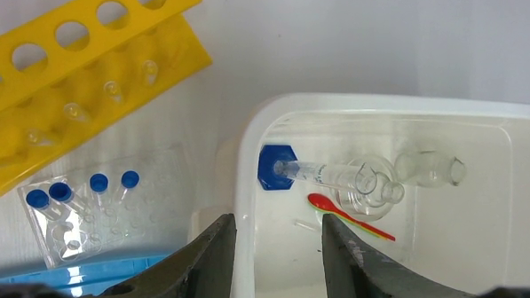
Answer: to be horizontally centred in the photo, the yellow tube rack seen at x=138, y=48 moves right.
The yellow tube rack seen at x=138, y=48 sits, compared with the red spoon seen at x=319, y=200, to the left in the photo.
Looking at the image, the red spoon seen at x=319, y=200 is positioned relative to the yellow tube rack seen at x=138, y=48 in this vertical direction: down.
